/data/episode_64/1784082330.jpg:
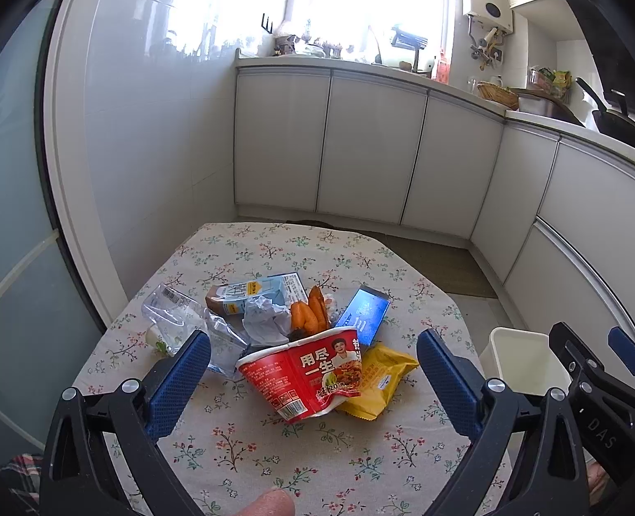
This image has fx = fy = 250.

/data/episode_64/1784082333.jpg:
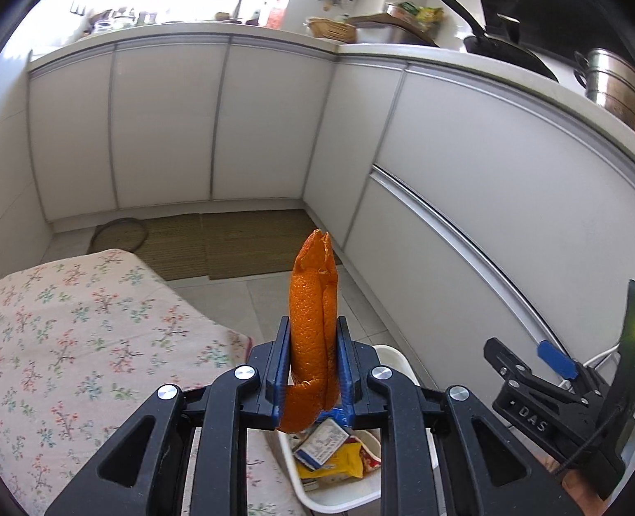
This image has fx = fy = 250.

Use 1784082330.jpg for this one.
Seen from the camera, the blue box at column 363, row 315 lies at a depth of 35.2 centimeters.
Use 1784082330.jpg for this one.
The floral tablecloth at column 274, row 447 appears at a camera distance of 21.8 centimeters.
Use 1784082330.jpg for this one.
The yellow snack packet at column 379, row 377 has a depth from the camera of 29.7 centimeters.
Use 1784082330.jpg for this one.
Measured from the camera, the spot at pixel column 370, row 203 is 110.6 centimeters away.
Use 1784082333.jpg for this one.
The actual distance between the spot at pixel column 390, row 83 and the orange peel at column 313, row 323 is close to 70.3 centimeters.
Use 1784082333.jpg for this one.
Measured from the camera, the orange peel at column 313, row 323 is 10.4 centimeters away.
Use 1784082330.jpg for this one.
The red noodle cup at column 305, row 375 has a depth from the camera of 26.1 centimeters.
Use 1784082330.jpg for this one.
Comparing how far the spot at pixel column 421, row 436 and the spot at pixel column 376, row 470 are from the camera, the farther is the spot at pixel column 421, row 436.
